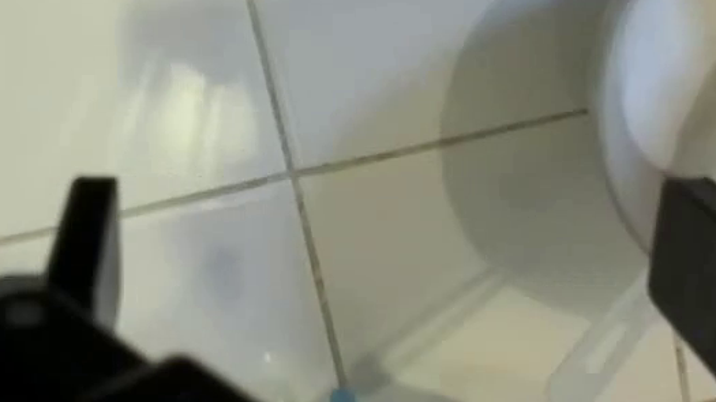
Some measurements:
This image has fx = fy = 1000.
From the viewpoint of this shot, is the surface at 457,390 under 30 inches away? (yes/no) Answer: Yes.
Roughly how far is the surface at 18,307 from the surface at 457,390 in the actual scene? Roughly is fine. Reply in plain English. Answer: 10 inches or so.
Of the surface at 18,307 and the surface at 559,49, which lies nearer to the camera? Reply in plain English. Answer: Closer: the surface at 18,307
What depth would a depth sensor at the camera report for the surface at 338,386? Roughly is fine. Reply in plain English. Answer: 14 inches or so.
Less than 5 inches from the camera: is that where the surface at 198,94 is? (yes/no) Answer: No.
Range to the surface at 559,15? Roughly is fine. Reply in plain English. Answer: Close to 12 inches.
